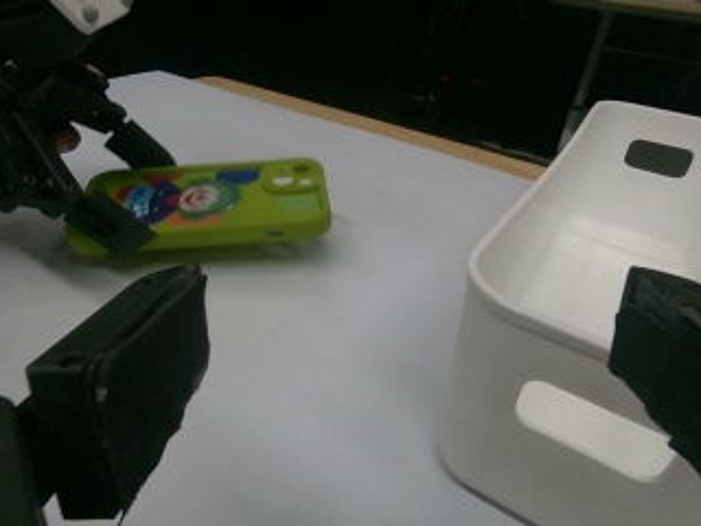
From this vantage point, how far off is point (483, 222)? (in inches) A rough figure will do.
Seen from the camera, point (483, 222) lies at a depth of 14 in.
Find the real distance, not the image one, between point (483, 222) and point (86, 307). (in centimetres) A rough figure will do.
The 3D distance between point (483, 222) and point (86, 307) comes to 27 cm.
